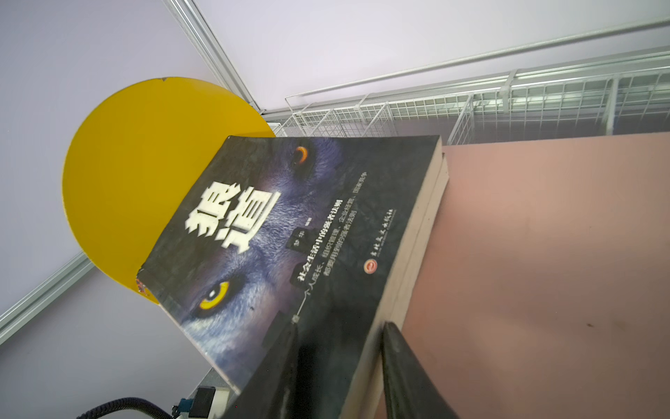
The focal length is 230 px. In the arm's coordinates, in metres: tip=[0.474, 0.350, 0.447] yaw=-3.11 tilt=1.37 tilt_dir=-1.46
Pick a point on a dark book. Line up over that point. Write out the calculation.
Dark book: at (294, 237)
Where the gripper would land: (335, 336)
Error right in the image ≈ -0.020 m
Error up in the image ≈ 0.051 m
Image right, in the arm's axes = (cos(yaw), sin(yaw)) = (cos(-3.11), sin(-3.11)) = (-1.000, -0.032)
Image up, in the arm's axes = (-sin(yaw), cos(yaw)) = (0.032, -1.000)
Move = error right × image right + error up × image up = -0.020 × (-1.000, -0.032) + 0.051 × (0.032, -1.000) = (0.022, -0.050) m
Goal = tip + move = (0.474, 0.350) + (0.022, -0.050) = (0.496, 0.300) m
Length of the move = √(0.022² + (-0.050)²) = 0.055 m
Lined up already (within 0.02 m)? 0.055 ≥ 0.02, so no
